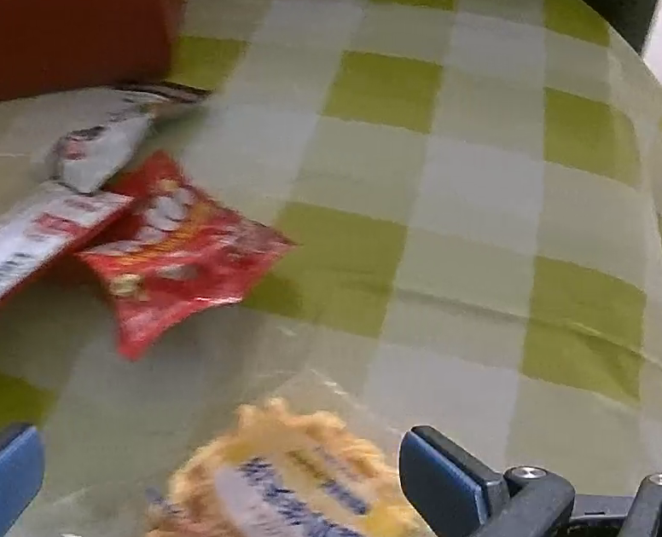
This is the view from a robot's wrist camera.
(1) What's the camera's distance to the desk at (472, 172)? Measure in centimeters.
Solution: 28.7 centimeters
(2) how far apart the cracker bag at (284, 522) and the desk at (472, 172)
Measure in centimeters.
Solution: 17.9 centimeters
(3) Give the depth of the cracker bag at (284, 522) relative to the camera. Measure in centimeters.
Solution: 17.6 centimeters
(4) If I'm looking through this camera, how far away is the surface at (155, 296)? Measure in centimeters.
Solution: 21.7 centimeters
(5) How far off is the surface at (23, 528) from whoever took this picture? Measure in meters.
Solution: 0.198 meters
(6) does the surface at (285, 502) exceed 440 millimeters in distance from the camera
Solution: No
